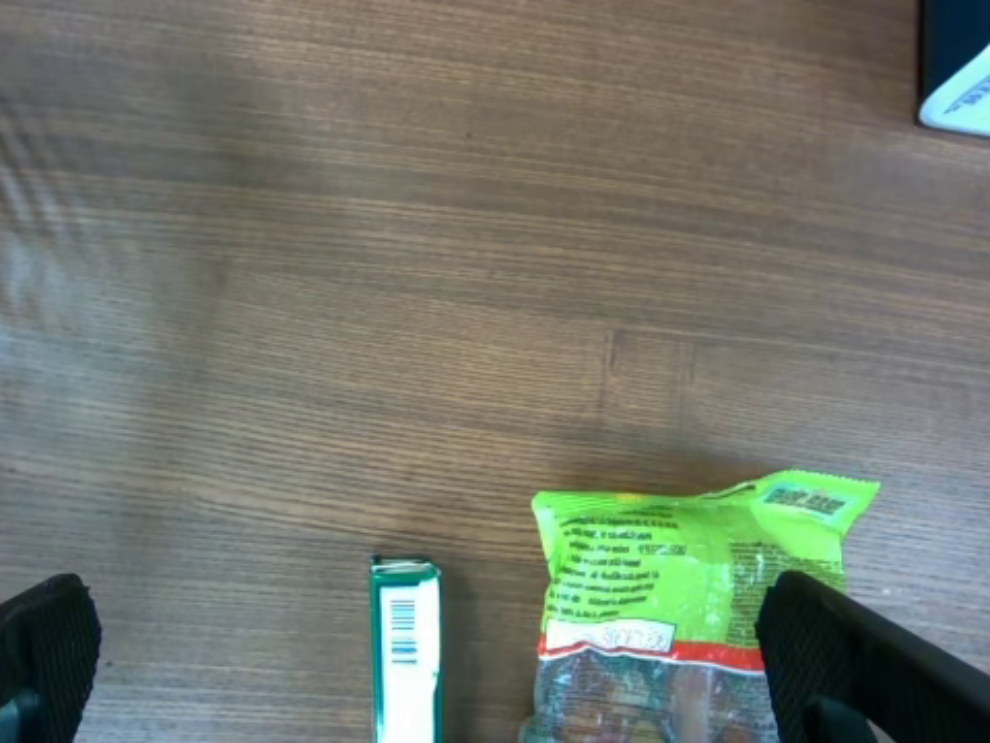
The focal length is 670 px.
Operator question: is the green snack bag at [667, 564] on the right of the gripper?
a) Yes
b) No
a
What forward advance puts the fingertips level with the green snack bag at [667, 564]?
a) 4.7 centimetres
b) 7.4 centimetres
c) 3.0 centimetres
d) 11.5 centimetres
d
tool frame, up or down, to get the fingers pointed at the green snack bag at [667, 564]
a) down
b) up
a
